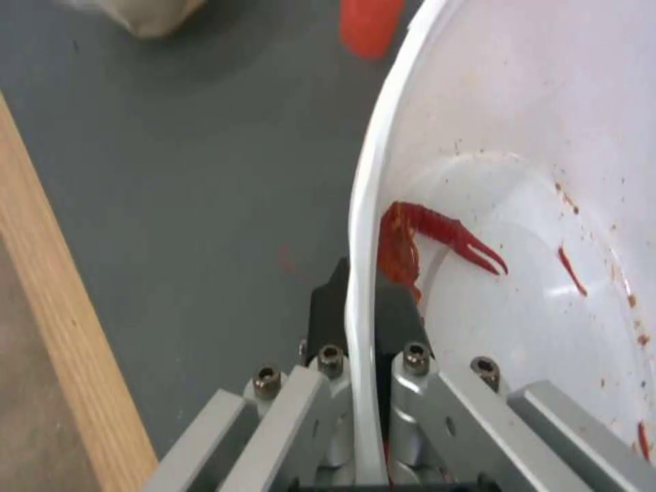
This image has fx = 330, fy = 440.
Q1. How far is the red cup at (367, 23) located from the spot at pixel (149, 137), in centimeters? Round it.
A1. 21 cm

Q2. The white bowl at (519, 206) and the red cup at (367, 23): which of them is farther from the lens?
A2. the red cup

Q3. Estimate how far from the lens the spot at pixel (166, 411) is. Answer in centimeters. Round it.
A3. 22 cm

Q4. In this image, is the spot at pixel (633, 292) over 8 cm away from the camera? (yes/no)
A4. yes

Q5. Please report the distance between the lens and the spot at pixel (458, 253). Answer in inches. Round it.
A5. 7 in

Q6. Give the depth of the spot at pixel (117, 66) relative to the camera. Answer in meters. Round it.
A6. 0.30 m

